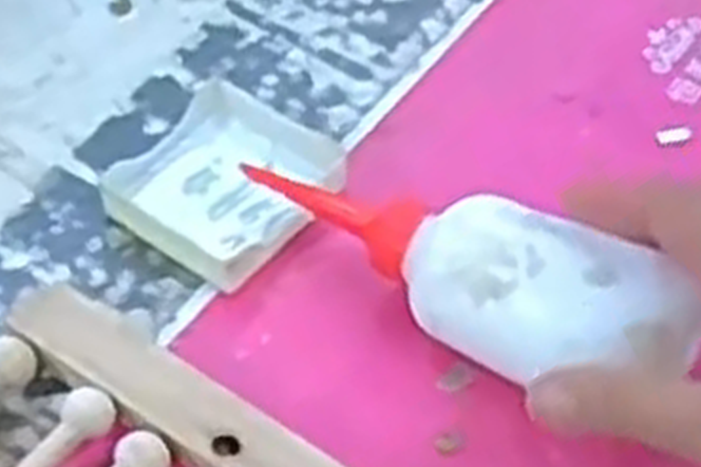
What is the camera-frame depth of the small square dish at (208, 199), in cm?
54.9
